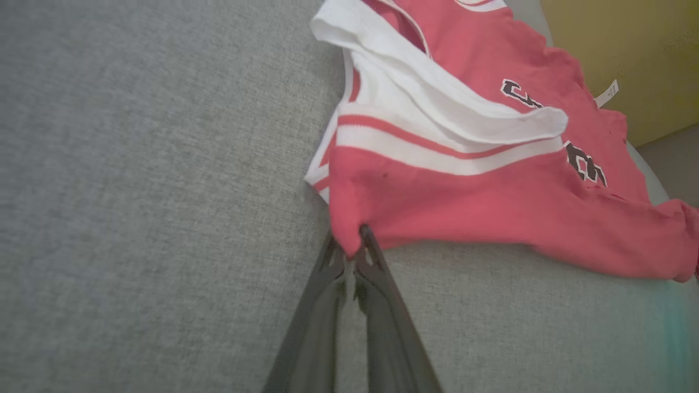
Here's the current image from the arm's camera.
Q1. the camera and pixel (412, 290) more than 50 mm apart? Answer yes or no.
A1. Yes.

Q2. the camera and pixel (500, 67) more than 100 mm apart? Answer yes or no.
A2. Yes.

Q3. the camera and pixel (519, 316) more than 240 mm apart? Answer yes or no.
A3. No.

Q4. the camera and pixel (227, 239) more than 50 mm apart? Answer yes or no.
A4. Yes.

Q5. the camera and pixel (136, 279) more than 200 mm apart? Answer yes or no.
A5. No.

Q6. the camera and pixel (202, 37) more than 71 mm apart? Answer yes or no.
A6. Yes.

